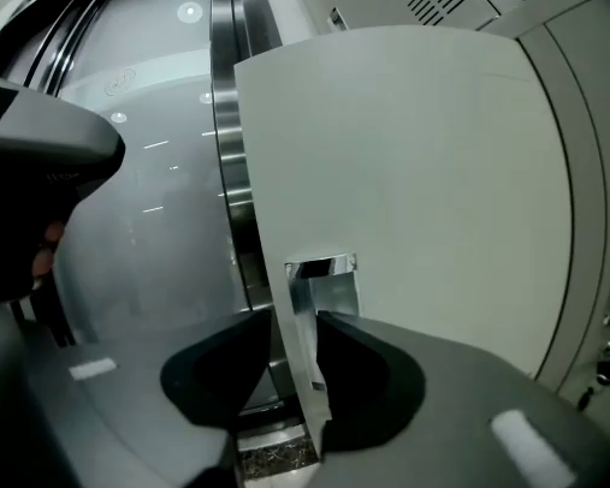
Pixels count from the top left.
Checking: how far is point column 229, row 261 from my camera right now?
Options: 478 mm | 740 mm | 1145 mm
478 mm
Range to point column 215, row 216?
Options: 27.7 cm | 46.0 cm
46.0 cm
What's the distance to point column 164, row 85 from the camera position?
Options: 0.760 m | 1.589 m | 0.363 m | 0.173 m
0.363 m
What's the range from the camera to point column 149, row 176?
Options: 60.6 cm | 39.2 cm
39.2 cm
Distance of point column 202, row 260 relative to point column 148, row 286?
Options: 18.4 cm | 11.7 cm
18.4 cm
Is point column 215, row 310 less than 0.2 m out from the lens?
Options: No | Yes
No
